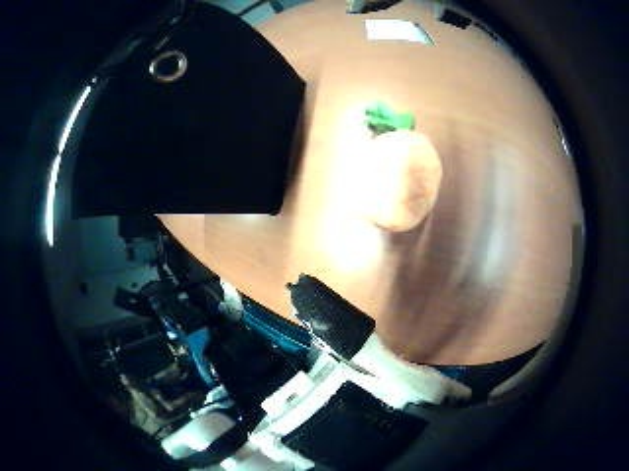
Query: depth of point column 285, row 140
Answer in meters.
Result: 0.215 m
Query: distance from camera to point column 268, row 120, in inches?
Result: 6.7 in
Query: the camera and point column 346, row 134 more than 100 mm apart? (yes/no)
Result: yes
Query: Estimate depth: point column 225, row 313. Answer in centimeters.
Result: 99.5 cm
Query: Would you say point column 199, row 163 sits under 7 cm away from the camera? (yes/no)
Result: no
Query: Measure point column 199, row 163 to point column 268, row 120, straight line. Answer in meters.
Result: 0.116 m
